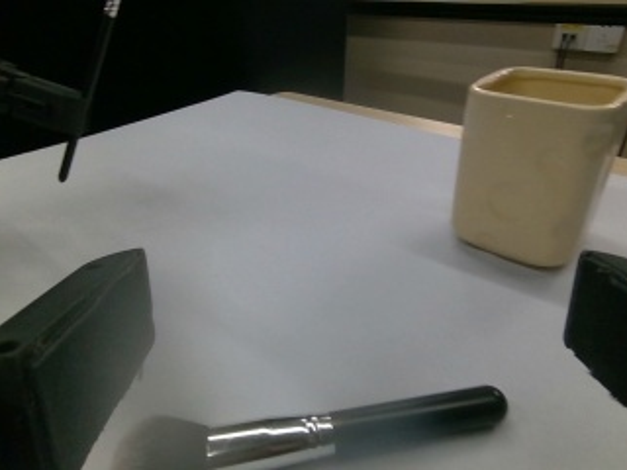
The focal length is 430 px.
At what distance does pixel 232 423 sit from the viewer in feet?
0.593

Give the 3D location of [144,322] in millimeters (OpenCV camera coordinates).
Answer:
(-34, 18, 86)

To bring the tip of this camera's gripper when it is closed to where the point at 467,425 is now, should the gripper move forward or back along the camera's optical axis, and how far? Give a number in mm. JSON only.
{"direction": "forward", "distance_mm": 68}

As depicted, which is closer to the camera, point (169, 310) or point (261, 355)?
point (261, 355)

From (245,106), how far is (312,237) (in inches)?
14.64

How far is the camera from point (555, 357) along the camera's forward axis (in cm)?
21.6

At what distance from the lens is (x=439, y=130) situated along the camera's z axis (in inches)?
22.10

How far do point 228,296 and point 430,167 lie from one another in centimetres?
24.6

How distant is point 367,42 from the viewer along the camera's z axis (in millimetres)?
1681

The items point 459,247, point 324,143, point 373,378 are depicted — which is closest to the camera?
point 373,378

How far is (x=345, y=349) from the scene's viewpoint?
0.230m

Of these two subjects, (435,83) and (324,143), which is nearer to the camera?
(324,143)

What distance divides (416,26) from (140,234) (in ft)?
4.923

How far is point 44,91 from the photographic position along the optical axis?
25.5 centimetres

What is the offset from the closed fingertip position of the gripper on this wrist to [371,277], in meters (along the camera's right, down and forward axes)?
(0.028, 0.021, 0.168)

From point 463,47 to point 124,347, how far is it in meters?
1.630

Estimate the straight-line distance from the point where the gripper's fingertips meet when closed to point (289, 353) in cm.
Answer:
13.2

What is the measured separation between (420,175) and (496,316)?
0.624 ft

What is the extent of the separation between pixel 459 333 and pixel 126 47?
1.008 meters

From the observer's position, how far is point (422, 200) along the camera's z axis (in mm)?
362

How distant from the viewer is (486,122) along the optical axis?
0.817ft

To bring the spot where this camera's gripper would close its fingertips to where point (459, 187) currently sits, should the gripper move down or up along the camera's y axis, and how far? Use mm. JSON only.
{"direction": "up", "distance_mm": 39}

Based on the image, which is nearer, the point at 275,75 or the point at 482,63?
the point at 275,75

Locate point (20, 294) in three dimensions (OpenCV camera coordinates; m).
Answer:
(-0.195, 0.040, 0.284)

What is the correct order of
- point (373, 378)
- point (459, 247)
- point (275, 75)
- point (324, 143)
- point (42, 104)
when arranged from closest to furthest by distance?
point (373, 378), point (42, 104), point (459, 247), point (324, 143), point (275, 75)

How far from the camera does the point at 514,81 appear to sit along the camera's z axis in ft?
0.959

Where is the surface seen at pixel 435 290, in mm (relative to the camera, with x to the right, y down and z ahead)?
(76, 35, 265)
